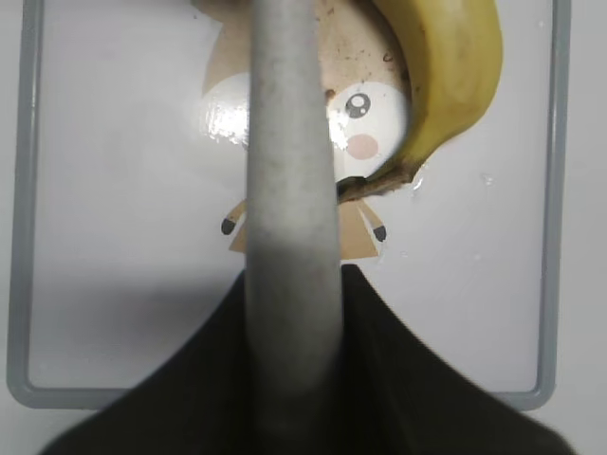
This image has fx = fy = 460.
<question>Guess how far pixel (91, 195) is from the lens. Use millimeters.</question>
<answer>Approximately 188 millimeters</answer>
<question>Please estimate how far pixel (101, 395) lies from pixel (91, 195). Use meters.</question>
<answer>Approximately 0.081 meters</answer>
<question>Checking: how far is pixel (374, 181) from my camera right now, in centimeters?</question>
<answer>Approximately 19.0 centimeters</answer>
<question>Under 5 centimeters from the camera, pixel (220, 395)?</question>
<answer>No</answer>
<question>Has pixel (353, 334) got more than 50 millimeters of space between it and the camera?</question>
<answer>Yes</answer>
